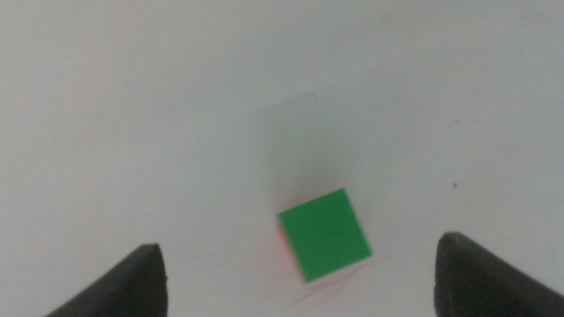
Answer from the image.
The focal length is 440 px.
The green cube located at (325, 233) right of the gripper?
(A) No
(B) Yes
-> B
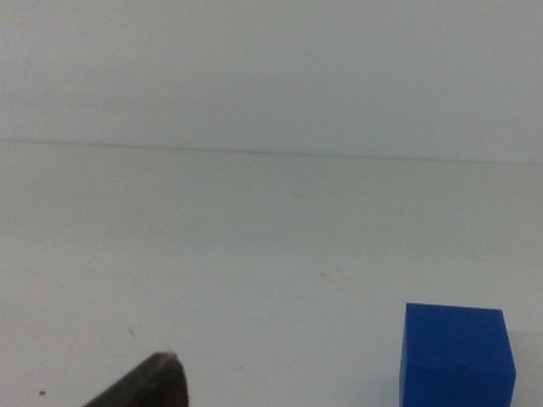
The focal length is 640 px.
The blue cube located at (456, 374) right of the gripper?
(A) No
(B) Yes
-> B
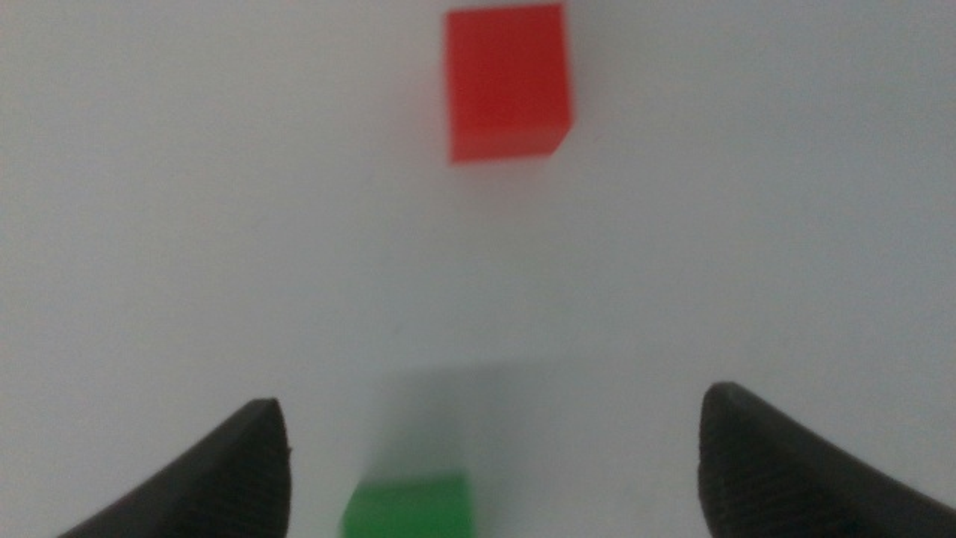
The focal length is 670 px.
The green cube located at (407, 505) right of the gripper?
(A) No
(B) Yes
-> A
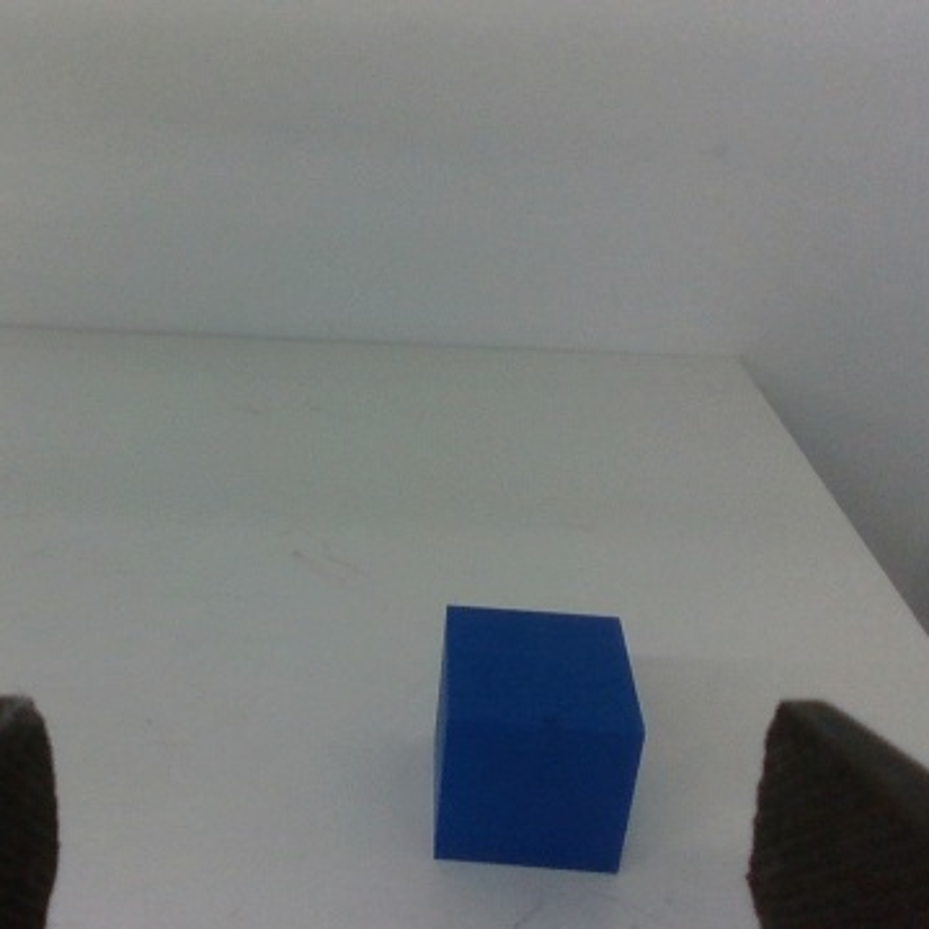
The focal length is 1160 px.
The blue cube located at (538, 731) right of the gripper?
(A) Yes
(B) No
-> A
